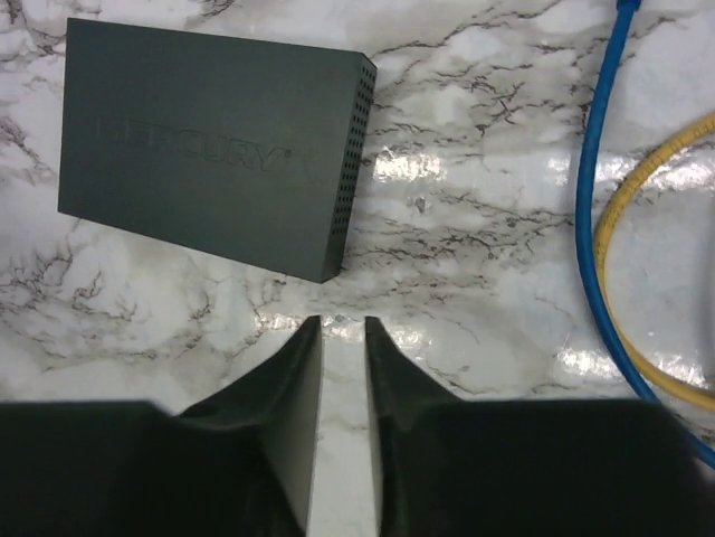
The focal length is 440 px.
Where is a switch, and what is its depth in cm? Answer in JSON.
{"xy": [207, 151], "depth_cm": 20.5}
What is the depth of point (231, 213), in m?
0.206
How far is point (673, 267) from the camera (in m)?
0.178
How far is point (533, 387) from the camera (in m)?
0.202
